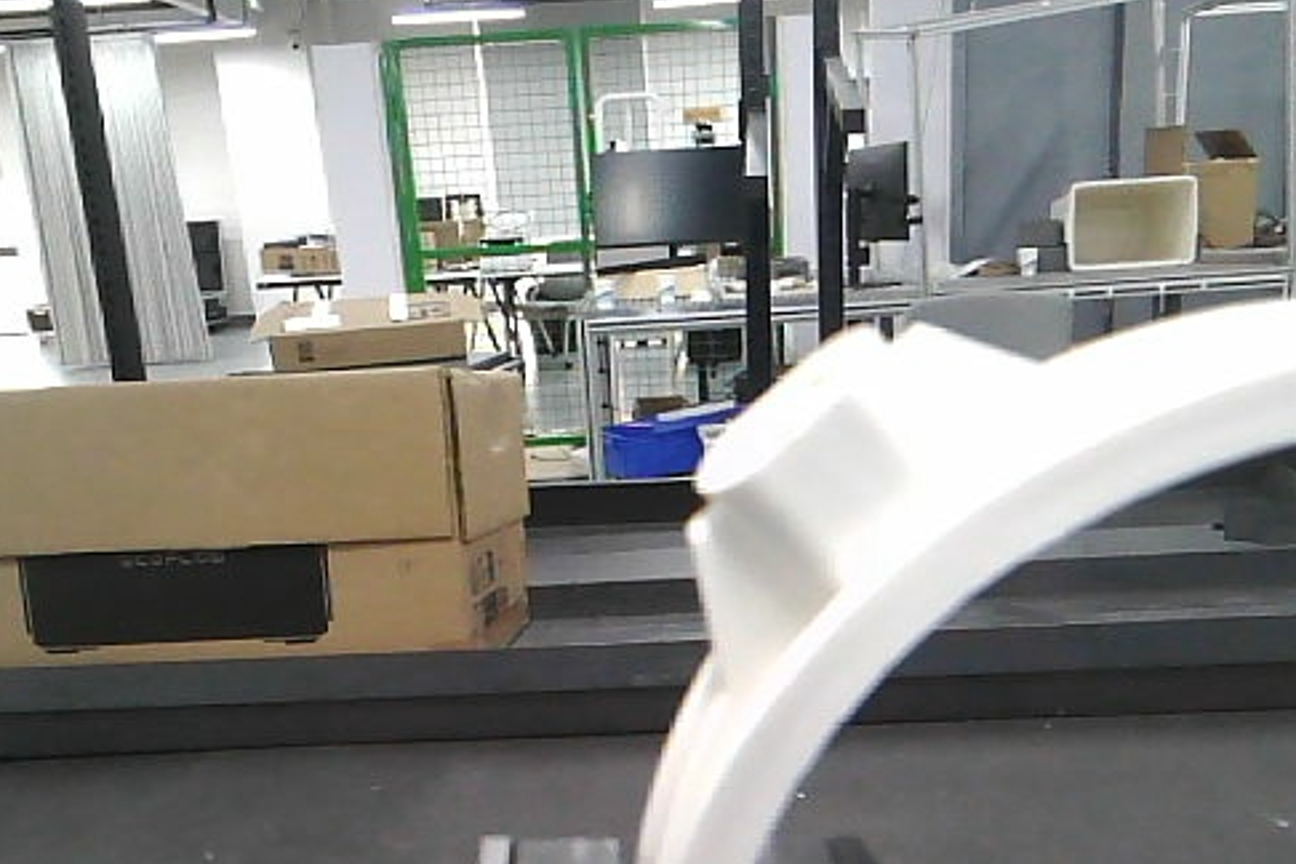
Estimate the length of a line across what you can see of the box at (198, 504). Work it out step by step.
True size ≈ 22.0 cm
Edge pixels: (192, 383), (206, 657)
Size in the image = √((206 − 192)² + (657 − 383)²) = 274 px
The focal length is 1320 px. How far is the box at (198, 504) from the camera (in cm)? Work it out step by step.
Depth = focal length × true size / size in the image = 1320 × 22.0 / 274 = 106.0 cm
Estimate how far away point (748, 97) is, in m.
1.837
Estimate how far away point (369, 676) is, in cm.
102.8
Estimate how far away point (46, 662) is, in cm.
106.7
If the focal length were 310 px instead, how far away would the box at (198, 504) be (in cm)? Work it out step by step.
Depth = focal length × true size / size in the image = 310 × 22.0 / 274 = 24.9 cm
